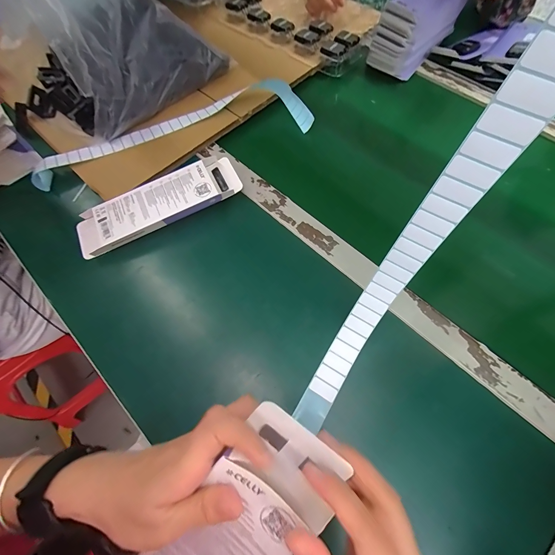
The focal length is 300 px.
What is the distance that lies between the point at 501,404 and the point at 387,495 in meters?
0.24

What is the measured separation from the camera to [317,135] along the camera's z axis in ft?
2.12

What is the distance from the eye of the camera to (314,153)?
666mm

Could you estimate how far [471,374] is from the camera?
1.129 feet

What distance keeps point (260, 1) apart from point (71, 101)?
45.6cm

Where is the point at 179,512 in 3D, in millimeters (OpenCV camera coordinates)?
(-60, 142, 182)

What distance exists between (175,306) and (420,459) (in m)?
0.34

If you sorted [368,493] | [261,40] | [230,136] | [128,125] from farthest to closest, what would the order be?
[261,40] → [230,136] → [128,125] → [368,493]

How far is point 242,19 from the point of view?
25.28 inches

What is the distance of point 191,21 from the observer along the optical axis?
66.6 cm

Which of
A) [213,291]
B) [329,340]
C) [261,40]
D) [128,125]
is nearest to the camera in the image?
[329,340]

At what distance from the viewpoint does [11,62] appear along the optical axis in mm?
487

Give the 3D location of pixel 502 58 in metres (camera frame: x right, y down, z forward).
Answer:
(0.406, -0.396, 0.541)

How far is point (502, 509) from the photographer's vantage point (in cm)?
30.6

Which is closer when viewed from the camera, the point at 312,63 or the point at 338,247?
the point at 338,247

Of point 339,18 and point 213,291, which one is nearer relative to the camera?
point 213,291

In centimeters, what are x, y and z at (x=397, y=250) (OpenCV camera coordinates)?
(11.4, -2.5, 28.3)

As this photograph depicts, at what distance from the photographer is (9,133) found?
449 mm

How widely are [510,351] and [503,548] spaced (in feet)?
1.81

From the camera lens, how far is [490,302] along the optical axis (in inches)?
30.16

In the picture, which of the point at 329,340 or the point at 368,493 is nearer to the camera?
the point at 368,493

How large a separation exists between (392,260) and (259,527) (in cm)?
23.8

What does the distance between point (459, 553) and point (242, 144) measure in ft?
2.15
